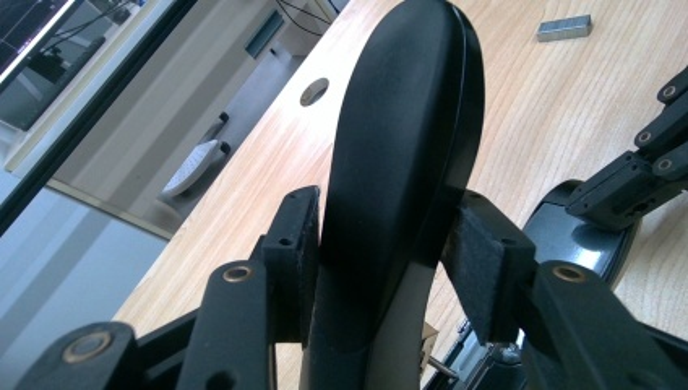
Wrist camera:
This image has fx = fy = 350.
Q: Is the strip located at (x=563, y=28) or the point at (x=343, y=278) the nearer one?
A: The point at (x=343, y=278).
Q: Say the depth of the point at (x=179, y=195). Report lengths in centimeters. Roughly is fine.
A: 188 centimeters.
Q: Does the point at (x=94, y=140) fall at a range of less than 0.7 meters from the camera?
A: No.
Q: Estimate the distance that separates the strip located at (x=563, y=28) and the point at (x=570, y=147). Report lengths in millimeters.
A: 109 millimeters.
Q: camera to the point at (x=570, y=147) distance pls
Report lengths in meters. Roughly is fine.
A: 0.23 meters.
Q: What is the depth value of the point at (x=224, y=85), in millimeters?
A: 1460 millimeters.
